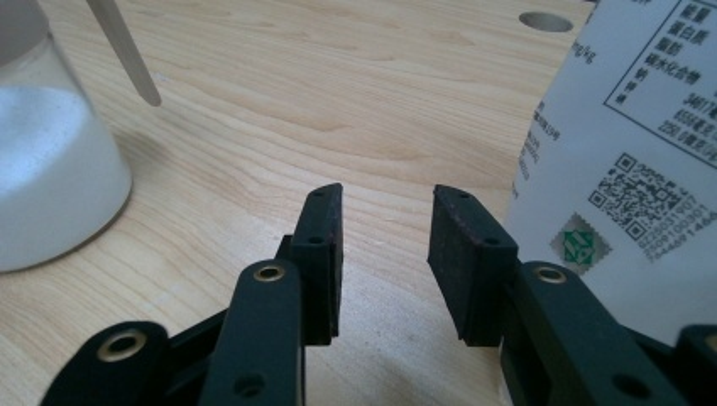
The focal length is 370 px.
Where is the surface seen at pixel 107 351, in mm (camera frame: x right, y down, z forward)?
(-39, 23, 57)

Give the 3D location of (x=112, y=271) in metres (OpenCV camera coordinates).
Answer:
(-0.100, 0.027, 0.149)

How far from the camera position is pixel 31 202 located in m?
0.132

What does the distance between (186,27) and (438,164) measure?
256mm

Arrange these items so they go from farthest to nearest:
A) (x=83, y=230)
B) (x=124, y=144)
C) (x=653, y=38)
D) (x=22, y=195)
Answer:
(x=124, y=144), (x=83, y=230), (x=22, y=195), (x=653, y=38)

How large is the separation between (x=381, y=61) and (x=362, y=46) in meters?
0.029

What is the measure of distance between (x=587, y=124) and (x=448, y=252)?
45 millimetres

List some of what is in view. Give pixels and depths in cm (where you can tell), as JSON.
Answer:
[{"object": "pouch", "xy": [628, 142], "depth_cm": 7.9}, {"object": "jar", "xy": [53, 170], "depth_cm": 13.5}, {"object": "thin stick", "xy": [122, 51]}]

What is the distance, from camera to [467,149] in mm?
209

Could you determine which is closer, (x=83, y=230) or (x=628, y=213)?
(x=628, y=213)

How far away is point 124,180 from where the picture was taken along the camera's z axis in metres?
0.172

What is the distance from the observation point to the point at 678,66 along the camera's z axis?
6.9 centimetres

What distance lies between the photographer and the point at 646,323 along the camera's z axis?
0.078 metres

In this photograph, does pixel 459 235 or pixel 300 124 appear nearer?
pixel 459 235

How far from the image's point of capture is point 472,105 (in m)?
0.240

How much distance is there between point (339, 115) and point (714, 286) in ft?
0.629

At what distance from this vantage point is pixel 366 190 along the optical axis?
0.604 ft

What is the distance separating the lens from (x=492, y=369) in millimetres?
127
